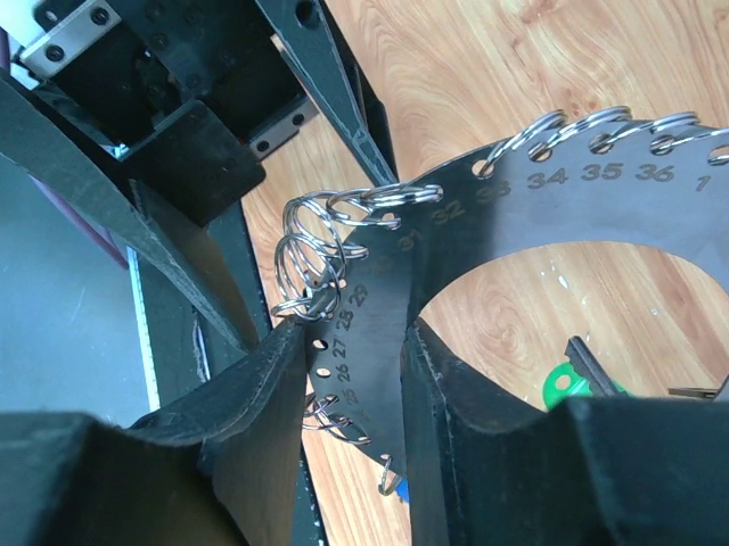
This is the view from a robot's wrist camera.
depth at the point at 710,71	313 mm
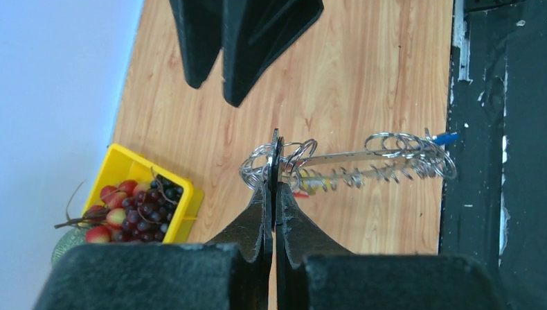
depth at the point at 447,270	32 mm
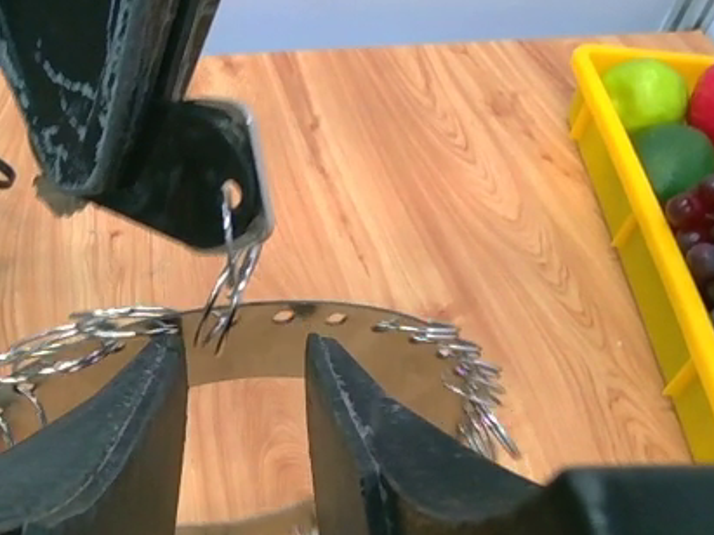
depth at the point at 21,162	529 mm
